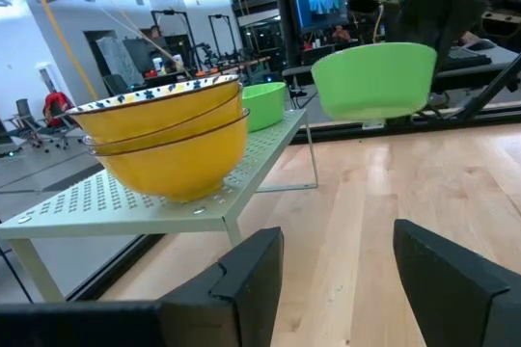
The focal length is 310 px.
(1) After turning this image 90 degrees to the right, is the plain green mini bowl at (373, 77) in the top or bottom half?
Solution: Bottom
(2) In a per-half count of items, which half's total, left or right, does the plain green mini bowl at (373, 77) not add to?
Solution: Left
